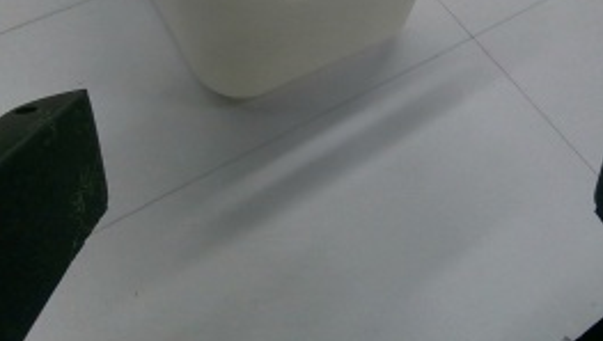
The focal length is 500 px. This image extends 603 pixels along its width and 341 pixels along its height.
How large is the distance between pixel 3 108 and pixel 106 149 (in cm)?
4.1

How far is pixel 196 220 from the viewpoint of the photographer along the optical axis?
6.53 inches

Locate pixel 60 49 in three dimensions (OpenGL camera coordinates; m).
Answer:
(-0.092, 0.047, -0.192)

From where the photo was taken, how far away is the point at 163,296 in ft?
0.511

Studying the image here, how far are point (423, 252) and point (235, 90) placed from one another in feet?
0.277

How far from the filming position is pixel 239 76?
0.542 feet

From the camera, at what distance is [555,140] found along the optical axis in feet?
0.600

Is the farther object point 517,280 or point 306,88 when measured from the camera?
point 306,88

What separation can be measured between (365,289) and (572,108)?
0.359ft

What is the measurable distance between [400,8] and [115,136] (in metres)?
0.111

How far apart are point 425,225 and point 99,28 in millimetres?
145

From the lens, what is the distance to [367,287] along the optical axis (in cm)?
15.9

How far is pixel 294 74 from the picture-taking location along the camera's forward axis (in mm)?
179

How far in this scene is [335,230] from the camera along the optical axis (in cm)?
16.6

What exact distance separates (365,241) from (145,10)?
12.8 centimetres

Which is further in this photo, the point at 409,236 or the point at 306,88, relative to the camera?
the point at 306,88

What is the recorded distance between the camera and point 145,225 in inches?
6.50

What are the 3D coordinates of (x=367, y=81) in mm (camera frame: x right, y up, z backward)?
(26, 35, -191)

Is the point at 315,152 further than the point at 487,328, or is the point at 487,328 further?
the point at 315,152

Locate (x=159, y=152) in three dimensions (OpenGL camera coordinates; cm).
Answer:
(-5.0, 0.6, -17.6)

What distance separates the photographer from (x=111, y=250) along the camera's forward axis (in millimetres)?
161
